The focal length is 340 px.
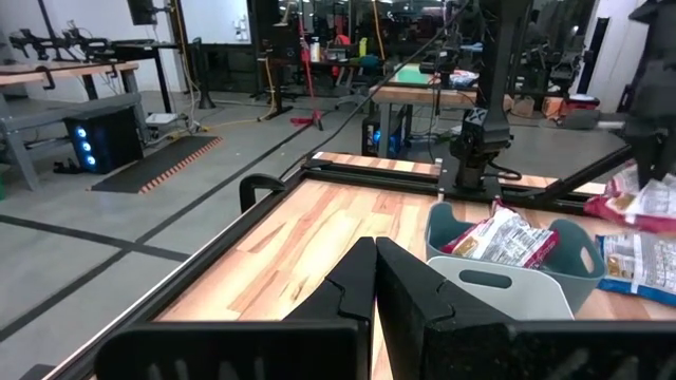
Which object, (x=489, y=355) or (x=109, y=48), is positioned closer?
(x=489, y=355)

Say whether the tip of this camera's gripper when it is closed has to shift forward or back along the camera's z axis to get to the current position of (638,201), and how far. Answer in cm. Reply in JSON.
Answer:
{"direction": "forward", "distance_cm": 28.3}

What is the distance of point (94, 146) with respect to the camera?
111.58 inches

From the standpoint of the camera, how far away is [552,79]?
171.9 centimetres

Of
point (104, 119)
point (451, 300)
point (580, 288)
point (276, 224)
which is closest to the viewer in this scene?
point (451, 300)

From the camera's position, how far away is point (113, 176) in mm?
2910

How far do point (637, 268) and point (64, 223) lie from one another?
2.851 m

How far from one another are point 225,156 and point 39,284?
1846mm

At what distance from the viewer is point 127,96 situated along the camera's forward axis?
3.197 metres

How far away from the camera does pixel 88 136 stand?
2.785 m

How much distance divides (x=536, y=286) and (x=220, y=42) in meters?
5.360

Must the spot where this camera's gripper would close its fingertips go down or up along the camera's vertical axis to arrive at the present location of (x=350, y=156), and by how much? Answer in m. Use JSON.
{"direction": "up", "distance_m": 0.116}

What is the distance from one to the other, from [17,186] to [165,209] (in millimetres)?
1466

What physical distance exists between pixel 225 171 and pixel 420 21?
2640mm

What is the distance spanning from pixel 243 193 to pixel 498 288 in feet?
1.723

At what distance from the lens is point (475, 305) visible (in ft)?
0.207

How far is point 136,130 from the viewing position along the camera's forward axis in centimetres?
317.3

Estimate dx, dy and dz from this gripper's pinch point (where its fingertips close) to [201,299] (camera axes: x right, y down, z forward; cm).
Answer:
(-19.6, 12.2, 34.1)

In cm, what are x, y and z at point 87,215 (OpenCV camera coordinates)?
(-174.1, 15.7, 231.8)

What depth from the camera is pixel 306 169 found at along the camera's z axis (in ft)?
2.724

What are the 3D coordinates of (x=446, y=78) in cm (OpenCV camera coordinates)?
(59.3, -64.7, 192.8)

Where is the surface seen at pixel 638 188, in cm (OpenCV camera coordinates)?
(35.0, -0.5, 39.8)

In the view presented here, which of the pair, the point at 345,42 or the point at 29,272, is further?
the point at 345,42

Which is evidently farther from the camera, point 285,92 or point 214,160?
point 285,92

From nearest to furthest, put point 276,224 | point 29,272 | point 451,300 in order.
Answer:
point 451,300 < point 276,224 < point 29,272

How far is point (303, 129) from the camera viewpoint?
4093mm

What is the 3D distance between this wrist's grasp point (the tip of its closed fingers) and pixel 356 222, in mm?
525
